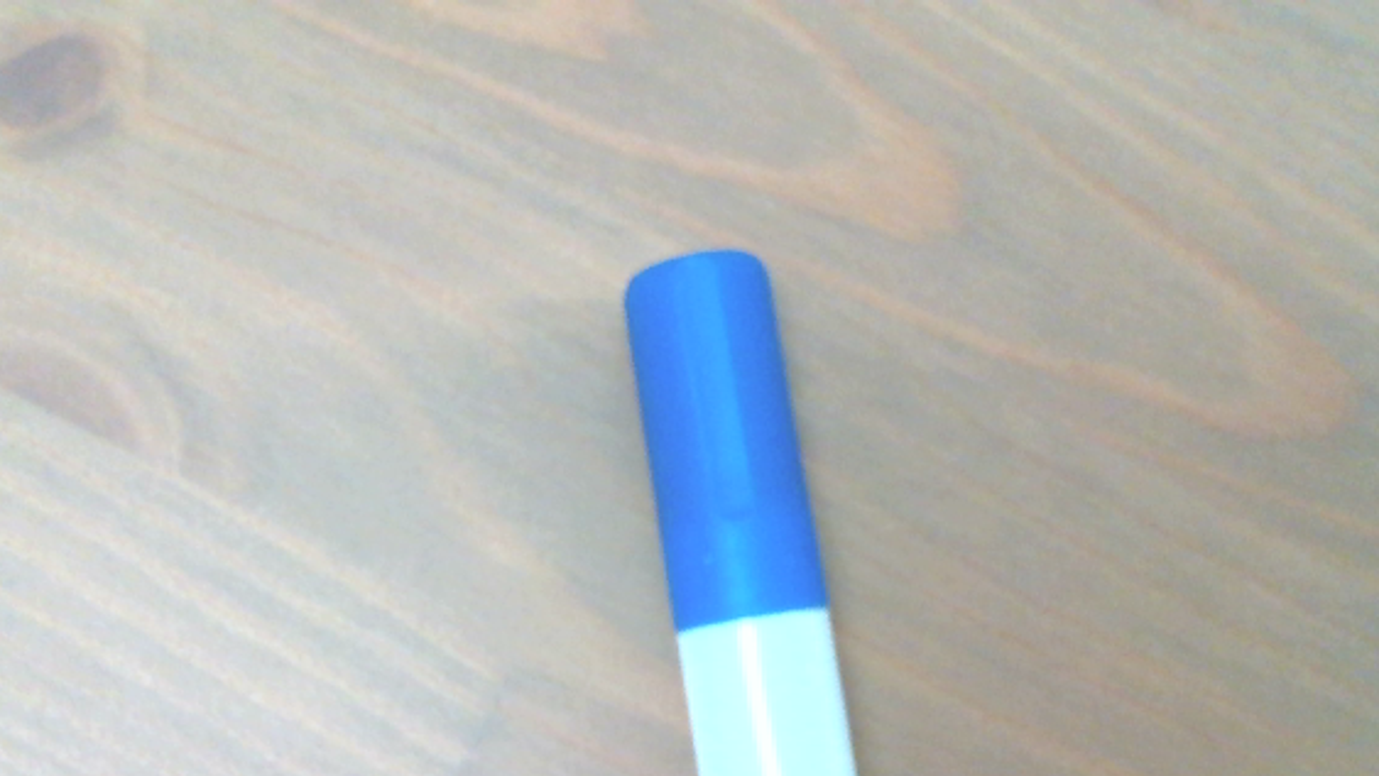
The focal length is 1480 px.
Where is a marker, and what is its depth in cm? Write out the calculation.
Location: (745, 574)
Endpoints: (692, 731), (843, 708)
Size in the image = √((843 − 692)² + (731 − 708)²) = 153 px
True size ≈ 1.4 cm
Depth = focal length × true size / size in the image = 1480 × 1.4 / 153 = 13.5 cm
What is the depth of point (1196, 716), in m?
0.152
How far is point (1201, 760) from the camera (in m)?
0.152
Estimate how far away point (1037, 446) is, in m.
0.154
